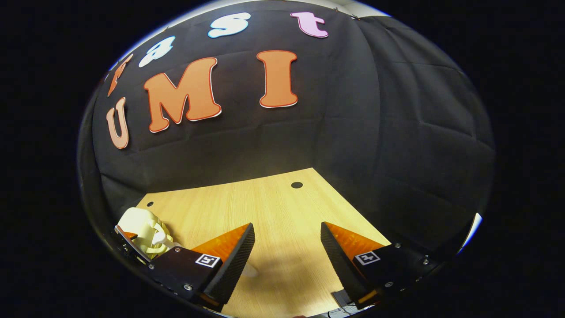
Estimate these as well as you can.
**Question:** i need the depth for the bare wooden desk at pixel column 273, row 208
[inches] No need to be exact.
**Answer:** 20

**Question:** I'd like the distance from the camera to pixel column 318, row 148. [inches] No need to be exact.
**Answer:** 29

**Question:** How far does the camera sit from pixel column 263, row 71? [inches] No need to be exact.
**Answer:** 18

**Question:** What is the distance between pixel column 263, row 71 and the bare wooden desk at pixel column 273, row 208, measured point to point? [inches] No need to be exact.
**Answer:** 24

